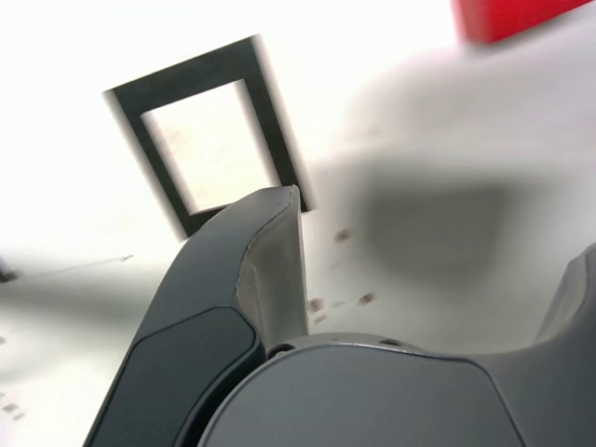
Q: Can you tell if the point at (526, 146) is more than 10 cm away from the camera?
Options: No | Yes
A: Yes
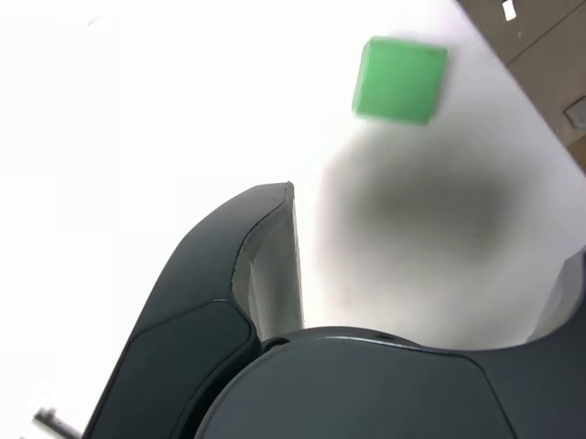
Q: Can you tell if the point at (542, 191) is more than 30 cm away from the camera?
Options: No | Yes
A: No
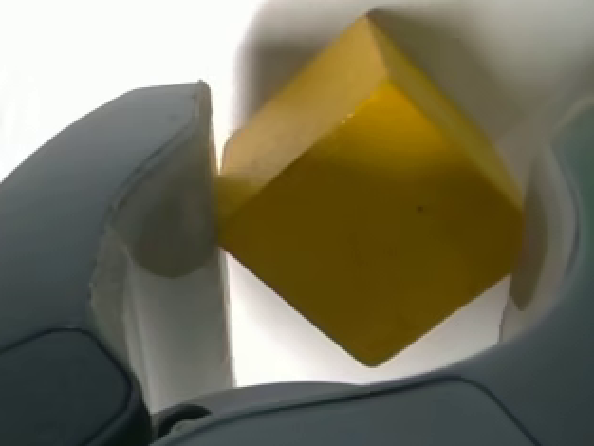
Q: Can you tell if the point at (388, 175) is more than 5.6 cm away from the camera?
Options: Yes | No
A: Yes
